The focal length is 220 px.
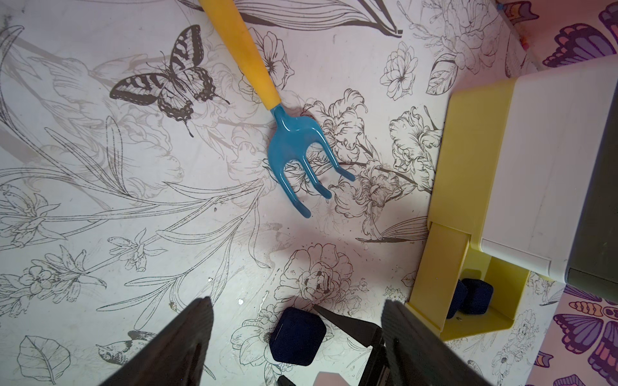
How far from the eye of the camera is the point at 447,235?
30.8cm

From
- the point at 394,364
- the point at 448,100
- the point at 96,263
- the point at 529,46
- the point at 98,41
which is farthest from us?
the point at 529,46

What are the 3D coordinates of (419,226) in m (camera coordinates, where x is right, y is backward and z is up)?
(0.187, -0.335, -0.054)

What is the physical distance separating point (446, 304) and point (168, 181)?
37.4cm

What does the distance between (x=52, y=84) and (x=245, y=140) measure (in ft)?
0.49

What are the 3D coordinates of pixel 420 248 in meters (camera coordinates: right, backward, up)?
(0.192, -0.344, -0.088)

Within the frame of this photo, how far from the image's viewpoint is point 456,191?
299 millimetres

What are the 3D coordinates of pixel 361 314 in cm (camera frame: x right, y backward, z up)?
(9.2, -32.0, -17.4)

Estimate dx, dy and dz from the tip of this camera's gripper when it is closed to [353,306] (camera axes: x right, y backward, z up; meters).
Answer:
(0.077, -0.216, -0.107)

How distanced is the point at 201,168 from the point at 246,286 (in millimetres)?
135

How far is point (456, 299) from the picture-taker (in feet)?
1.15

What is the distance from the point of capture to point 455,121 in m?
0.30

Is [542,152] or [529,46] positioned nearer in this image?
[542,152]

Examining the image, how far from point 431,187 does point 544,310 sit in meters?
0.55

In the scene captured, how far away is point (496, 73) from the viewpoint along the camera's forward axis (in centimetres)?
34.6

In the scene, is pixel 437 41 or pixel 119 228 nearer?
pixel 119 228

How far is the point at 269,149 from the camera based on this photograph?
22.2cm

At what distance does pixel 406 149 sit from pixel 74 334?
41.1 cm

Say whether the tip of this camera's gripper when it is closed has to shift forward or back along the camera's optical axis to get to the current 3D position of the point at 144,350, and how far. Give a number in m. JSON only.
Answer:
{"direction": "back", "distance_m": 0.032}

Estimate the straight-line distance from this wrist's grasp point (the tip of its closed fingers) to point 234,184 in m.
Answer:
0.16

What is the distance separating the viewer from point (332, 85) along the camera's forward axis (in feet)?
0.81

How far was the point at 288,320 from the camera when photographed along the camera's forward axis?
25.5cm

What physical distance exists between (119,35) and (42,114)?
0.272 ft

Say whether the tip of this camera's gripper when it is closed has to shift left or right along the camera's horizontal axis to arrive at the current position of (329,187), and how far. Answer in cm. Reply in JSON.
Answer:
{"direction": "right", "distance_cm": 3.7}

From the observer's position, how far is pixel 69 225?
18.4 centimetres

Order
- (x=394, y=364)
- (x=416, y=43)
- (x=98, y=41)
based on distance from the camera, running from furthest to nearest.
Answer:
(x=416, y=43) > (x=98, y=41) > (x=394, y=364)

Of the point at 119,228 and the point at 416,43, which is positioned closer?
the point at 119,228
